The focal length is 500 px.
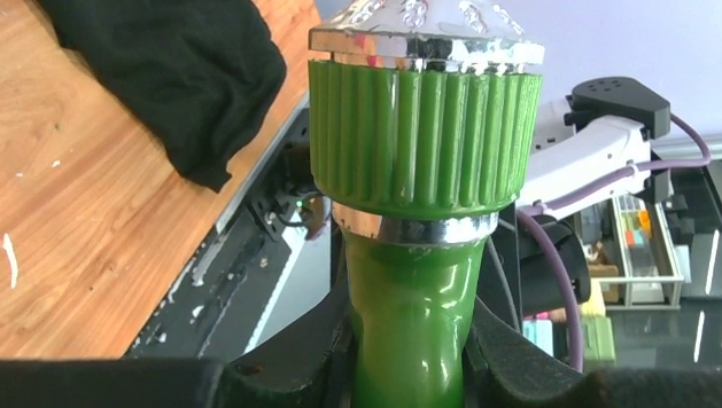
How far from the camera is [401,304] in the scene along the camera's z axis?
0.084 meters

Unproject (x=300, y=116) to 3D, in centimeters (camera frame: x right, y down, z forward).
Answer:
(-7.8, -11.6, 66.8)

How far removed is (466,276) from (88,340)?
0.365m

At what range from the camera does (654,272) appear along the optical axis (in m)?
4.232

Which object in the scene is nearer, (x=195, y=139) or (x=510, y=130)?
(x=510, y=130)

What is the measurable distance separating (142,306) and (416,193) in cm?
39.5

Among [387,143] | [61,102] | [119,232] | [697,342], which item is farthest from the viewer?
[697,342]

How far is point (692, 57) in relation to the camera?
0.705 metres

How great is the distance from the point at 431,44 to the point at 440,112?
0.010 meters

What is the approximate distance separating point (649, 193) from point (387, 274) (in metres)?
0.423

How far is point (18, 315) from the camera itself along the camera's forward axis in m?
0.330

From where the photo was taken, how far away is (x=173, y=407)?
0.038 meters

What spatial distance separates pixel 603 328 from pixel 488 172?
4.504 metres

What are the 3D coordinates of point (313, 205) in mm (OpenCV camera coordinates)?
(-61, 2, 680)

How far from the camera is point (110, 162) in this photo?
1.315 feet

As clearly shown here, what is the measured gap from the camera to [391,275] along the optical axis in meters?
0.084

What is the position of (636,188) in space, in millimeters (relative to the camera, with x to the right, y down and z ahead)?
(241, -14, 410)

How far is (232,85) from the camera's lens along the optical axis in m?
0.509

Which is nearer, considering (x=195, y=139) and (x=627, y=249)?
(x=195, y=139)

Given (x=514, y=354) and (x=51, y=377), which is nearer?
(x=51, y=377)

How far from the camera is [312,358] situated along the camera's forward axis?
0.259ft

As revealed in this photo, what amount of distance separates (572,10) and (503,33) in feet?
2.451

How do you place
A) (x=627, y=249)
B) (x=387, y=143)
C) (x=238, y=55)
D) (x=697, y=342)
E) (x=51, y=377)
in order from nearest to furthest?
(x=51, y=377), (x=387, y=143), (x=238, y=55), (x=697, y=342), (x=627, y=249)
